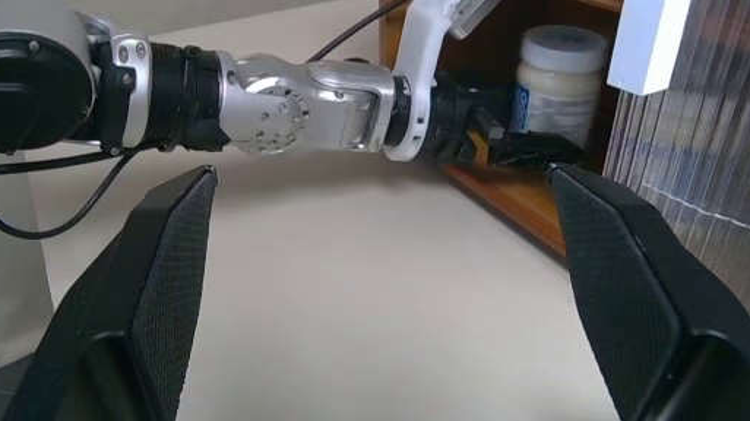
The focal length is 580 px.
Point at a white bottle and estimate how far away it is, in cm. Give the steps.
Position in the image: (563, 63)
Opposite edges: (547, 132), (569, 27)
Size in pixels = sqrt((569 - 547)^2 + (132 - 27)^2) = 107 px
Physical size: about 6.6 cm
Distance = focal length * physical size / size in pixels = 580 * 6.6 / 107 = 35.8 cm
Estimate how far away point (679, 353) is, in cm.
6.8
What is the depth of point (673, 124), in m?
0.269
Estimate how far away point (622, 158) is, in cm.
30.5
